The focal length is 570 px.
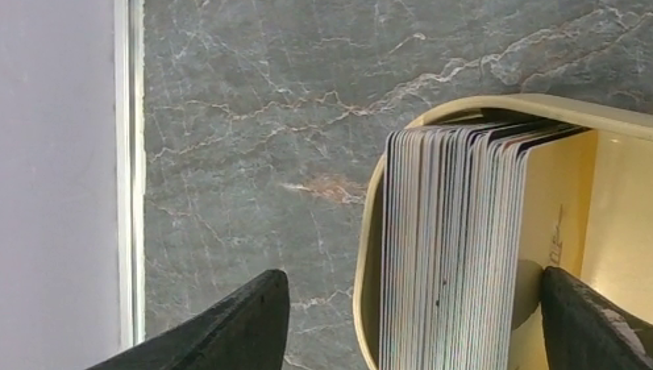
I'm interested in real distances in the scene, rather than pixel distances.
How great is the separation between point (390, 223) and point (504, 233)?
2.9 centimetres

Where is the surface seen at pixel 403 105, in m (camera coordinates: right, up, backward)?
(0.027, 0.027, -0.199)

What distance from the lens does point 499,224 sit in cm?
12.5

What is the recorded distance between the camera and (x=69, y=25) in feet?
1.020

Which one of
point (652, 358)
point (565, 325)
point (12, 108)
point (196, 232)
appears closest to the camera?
point (652, 358)

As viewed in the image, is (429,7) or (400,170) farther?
(429,7)

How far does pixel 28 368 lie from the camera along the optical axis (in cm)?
34.3

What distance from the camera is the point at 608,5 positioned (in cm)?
15.4

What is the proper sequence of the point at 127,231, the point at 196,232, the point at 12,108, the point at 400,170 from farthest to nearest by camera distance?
the point at 127,231
the point at 12,108
the point at 196,232
the point at 400,170

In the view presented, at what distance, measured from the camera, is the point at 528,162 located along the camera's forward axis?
0.396 ft

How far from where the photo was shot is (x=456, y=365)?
13.7cm

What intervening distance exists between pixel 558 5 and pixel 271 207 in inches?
5.40

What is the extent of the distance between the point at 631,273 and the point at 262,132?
5.88 inches

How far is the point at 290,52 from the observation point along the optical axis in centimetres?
22.3

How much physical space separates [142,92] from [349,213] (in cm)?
11.9

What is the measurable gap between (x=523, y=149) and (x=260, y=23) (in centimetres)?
13.8

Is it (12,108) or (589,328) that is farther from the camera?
(12,108)

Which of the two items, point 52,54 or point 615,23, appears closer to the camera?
point 615,23

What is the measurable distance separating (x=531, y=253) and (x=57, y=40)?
26.8 centimetres

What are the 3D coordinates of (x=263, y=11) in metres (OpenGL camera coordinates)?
(-0.023, 0.066, -0.227)

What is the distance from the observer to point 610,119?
140mm

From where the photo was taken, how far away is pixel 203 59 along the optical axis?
251 millimetres

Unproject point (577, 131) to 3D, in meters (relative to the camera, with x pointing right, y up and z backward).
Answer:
(0.069, 0.015, -0.150)
